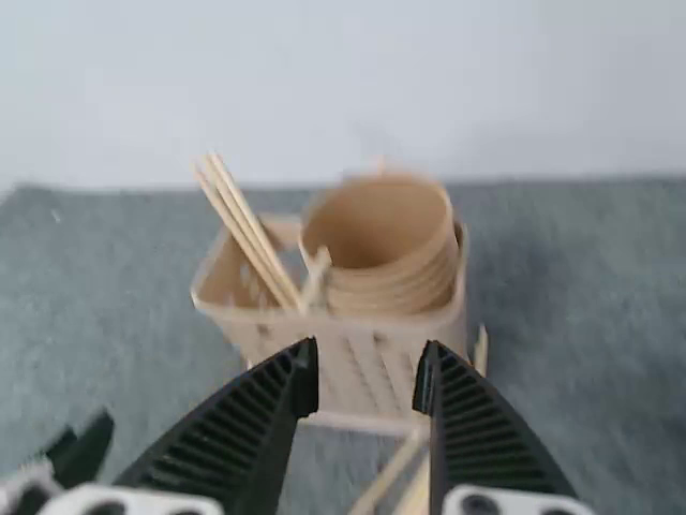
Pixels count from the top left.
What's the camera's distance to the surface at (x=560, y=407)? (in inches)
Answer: 13.6 in
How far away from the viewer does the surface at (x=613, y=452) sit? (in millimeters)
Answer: 320 mm
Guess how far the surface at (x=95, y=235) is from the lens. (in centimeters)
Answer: 59.6 cm
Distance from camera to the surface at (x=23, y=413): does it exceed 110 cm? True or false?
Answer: False
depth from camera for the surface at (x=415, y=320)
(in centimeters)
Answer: 25.4 cm
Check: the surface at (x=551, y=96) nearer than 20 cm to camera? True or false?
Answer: False
